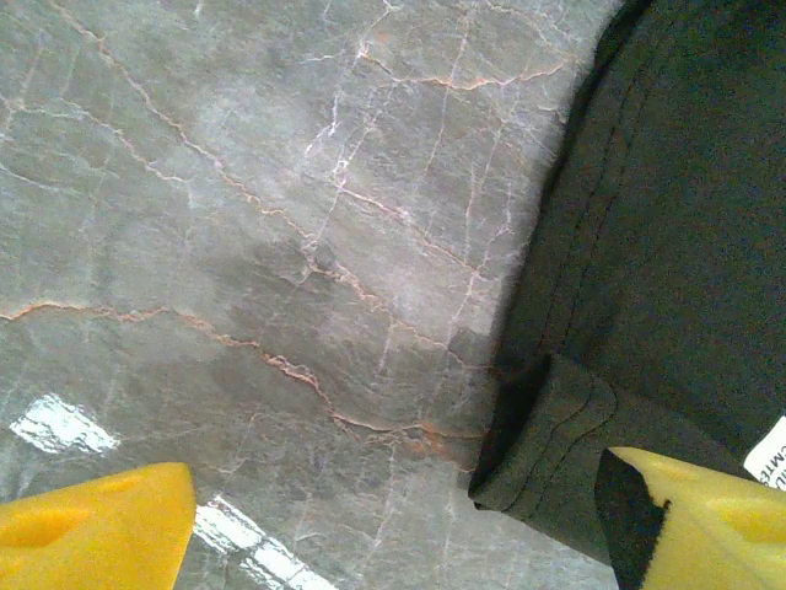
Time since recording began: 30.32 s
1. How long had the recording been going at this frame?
30.32 s
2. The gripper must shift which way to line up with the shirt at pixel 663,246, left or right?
right
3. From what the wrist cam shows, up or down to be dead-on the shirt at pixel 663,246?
up
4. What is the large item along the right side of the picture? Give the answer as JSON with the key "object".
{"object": "dark fabric garment"}
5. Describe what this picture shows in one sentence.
A dark piece of clothing with stitched hems lies on a grey, marble-patterned surface, with two yellow gripper fingers at the bottom corners of the view.
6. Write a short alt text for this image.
Yellow gripper fingers above a dark garment on a veined grey surface.
